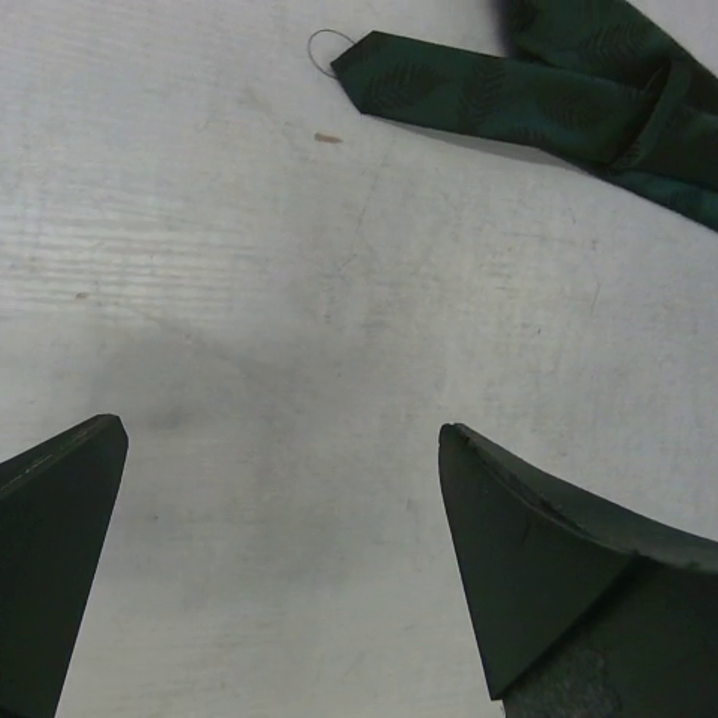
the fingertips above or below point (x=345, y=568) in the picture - above
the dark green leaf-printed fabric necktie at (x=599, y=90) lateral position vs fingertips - 14 cm to the right
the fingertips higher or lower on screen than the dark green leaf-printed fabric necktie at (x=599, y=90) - lower
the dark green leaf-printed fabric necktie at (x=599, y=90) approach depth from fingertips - 19 cm
